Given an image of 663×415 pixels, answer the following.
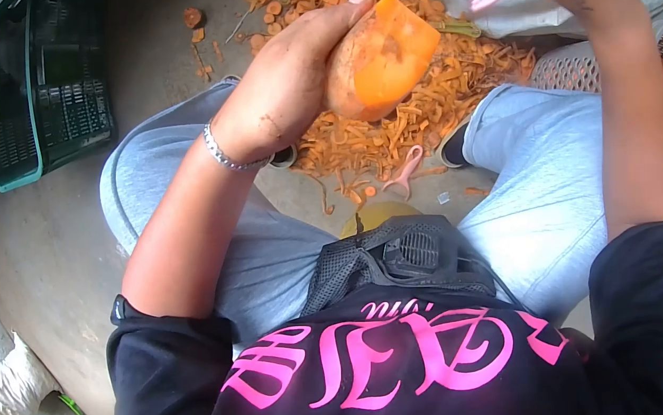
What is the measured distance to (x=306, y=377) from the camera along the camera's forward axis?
0.188 metres

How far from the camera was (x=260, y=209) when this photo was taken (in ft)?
1.252

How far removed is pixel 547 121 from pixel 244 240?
0.381 metres

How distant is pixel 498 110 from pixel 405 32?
45.6 cm

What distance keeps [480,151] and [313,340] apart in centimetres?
46.6

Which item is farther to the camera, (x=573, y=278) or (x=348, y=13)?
(x=573, y=278)

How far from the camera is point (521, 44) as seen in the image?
0.570 metres

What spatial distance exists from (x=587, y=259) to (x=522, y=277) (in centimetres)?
8.1

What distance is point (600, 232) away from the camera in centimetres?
25.8

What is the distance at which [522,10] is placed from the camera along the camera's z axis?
0.449 metres

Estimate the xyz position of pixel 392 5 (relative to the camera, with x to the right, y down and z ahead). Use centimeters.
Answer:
(3.0, -10.7, 14.6)

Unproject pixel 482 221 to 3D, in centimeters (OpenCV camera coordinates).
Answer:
(18.5, 1.8, 37.2)

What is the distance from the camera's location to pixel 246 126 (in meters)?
0.166

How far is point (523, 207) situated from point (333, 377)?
0.925 ft

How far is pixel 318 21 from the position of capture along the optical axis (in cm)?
14.8

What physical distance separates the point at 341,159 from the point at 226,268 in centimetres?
45.7

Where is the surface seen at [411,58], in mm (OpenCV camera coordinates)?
(42, -81, 161)

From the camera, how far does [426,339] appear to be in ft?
0.640

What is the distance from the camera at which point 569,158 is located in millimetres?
279
